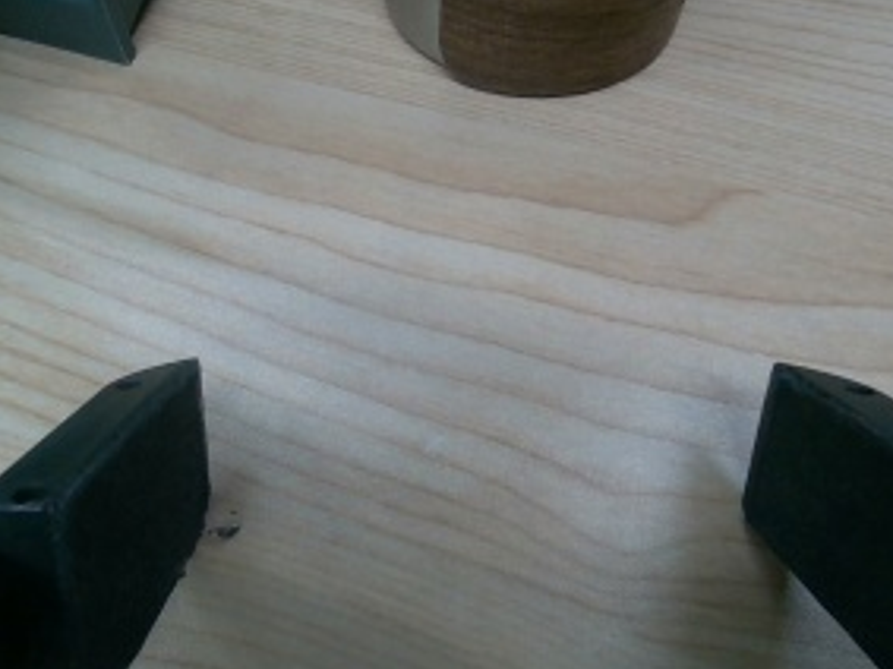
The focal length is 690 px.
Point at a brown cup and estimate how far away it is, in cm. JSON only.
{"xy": [525, 45], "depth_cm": 12.9}
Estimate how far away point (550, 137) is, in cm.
13.6
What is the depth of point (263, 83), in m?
0.14
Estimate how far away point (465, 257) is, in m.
0.12
